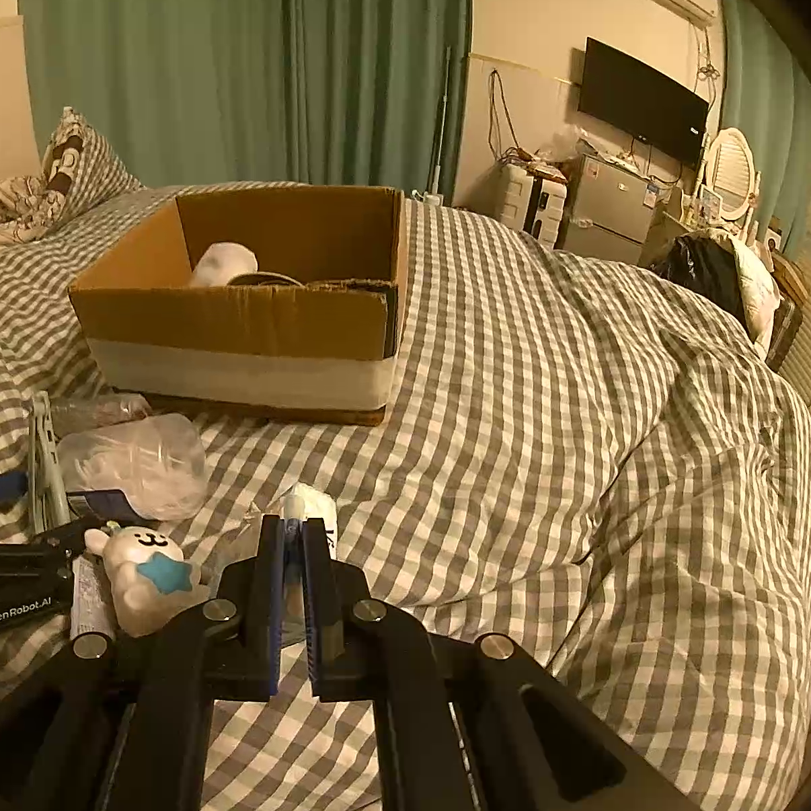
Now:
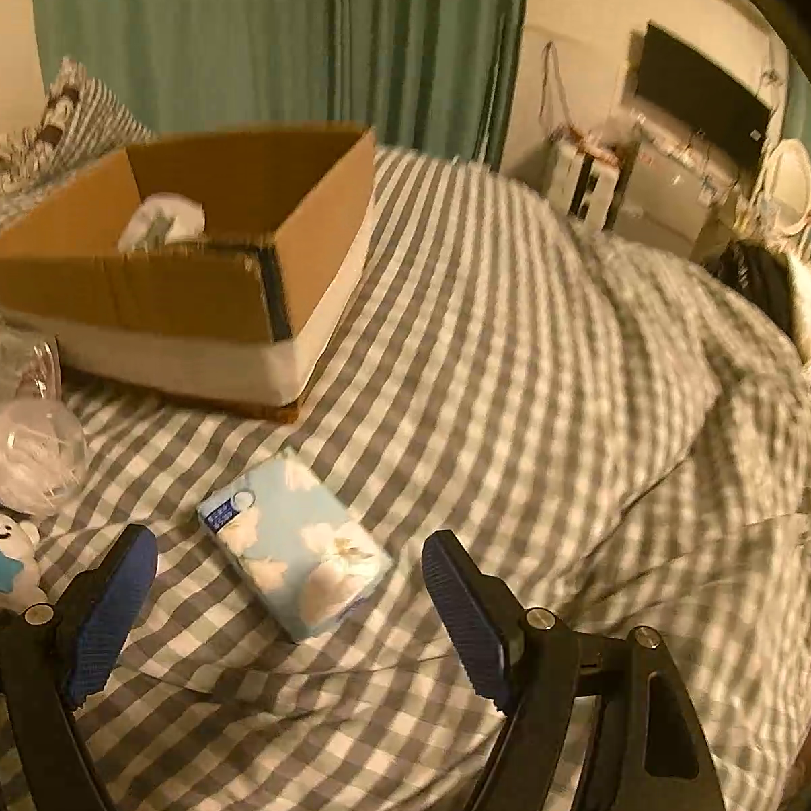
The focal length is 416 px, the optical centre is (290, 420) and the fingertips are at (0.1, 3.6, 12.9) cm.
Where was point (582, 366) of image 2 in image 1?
[570, 364]
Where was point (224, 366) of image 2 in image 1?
[335, 381]
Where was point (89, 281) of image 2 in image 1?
[221, 312]
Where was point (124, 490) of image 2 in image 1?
[255, 493]
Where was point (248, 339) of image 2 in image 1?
[365, 357]
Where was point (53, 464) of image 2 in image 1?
[176, 478]
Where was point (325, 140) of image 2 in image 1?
[370, 196]
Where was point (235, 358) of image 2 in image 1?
[347, 374]
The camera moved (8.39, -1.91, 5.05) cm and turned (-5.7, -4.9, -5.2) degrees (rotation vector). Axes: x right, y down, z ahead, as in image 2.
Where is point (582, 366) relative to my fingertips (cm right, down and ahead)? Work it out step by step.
Match in image 1: (570, 364)
Lens distortion: too large to triangulate
Depth by eye ≈ 24.4 cm
Right of the camera ≈ 21.1 cm
Down from the camera ≈ -3.9 cm
Offset = (right, down, depth) − fingertips = (21.1, -3.9, 24.4) − (0.1, 3.6, 12.9) = (21.0, -7.5, 11.5) cm
Is that point where the fingertips would close? no
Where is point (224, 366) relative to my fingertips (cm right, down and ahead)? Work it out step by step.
Match in image 1: (335, 381)
Lens distortion: small
With the camera's turn undone = (335, 381) rotated by (5.7, 4.9, 5.2) degrees = (378, 344)
Shift in x = 378 − 224 = 154 px
Pixels from centre = 378 − 290 = 88 px
Depth = (focal length × move right − pixels from centre × move ahead) ÷ shift = (416 × 8.39 − 88 × 5.05) ÷ 154 = (3490.24 − 444.4) ÷ 154 = 3045.84 ÷ 154 = 19.8 cm
Right of the camera = (x − centre x) × depth ÷ focal length = (224 − 290) × 19.8 ÷ 416 = -3.1 cm
Down from the camera = (y − centre y) × depth ÷ focal length = (366 − 420) × 19.8 ÷ 416 = -2.6 cm
Offset = (right, down, depth) − fingertips = (-3.1, -2.6, 19.8) − (0.1, 3.6, 12.9) = (-3.2, -6.2, 6.9) cm
Is that point where the fingertips would close? no
